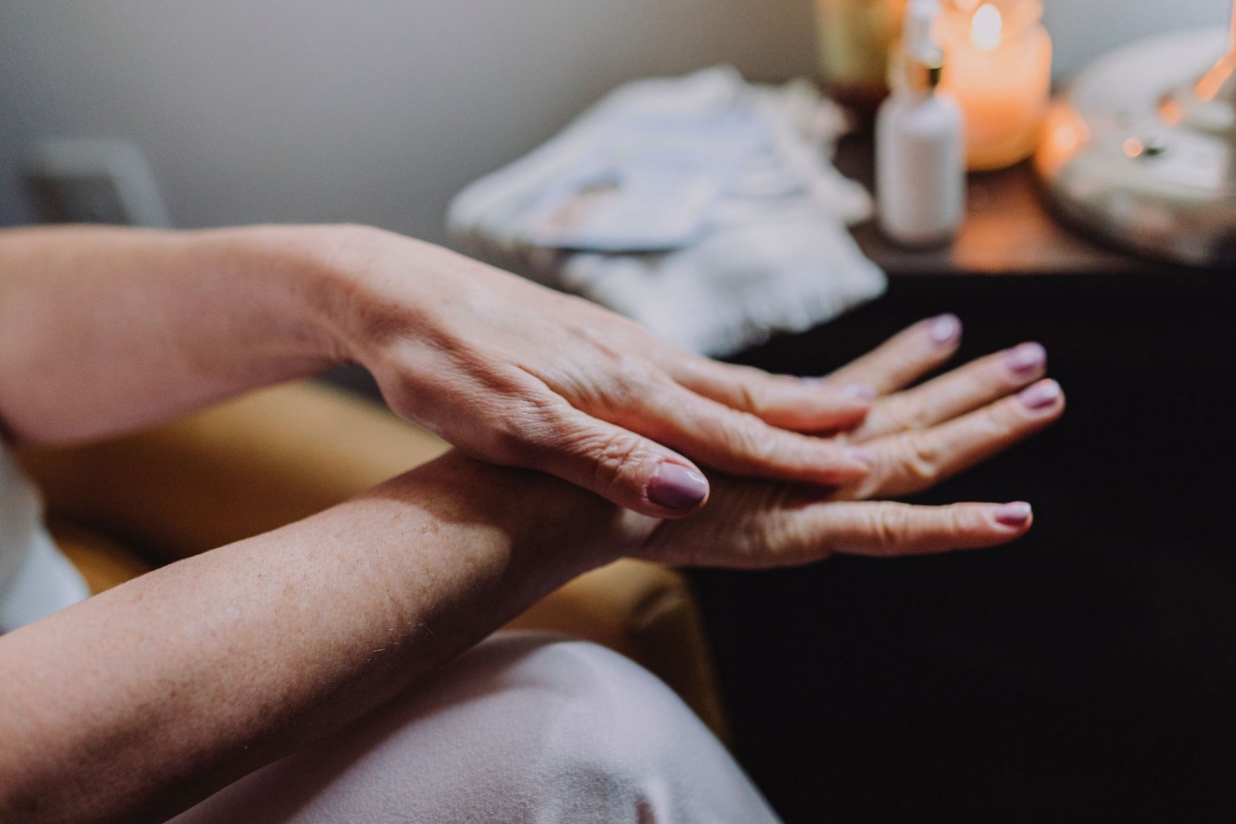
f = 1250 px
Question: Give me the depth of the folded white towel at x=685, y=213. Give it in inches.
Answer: around 19.1 in

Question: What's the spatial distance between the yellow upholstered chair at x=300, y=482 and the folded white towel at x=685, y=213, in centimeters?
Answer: around 19.2 cm

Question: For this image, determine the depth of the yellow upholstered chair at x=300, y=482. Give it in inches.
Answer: around 20.3 in

